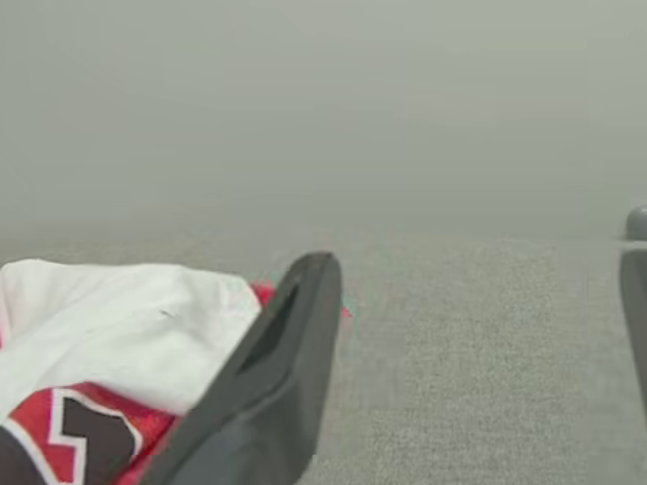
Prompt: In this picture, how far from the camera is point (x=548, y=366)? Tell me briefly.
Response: Roughly 11.7 inches.

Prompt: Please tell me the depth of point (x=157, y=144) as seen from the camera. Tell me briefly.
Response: The camera is 30.0 inches from point (x=157, y=144).

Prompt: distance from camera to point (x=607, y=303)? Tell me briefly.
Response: 13.4 inches.

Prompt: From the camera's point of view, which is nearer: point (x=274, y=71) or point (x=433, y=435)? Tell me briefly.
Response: Looks like point (x=433, y=435).

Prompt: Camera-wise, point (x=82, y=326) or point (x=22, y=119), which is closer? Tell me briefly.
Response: Point (x=82, y=326) is nearer the lens.

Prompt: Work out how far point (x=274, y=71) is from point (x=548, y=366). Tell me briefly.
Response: Straight line: 19.0 inches.

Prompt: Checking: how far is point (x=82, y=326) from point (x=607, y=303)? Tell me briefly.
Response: Approximately 9.2 inches.

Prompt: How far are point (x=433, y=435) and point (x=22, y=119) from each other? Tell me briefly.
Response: 25.0 inches or so.

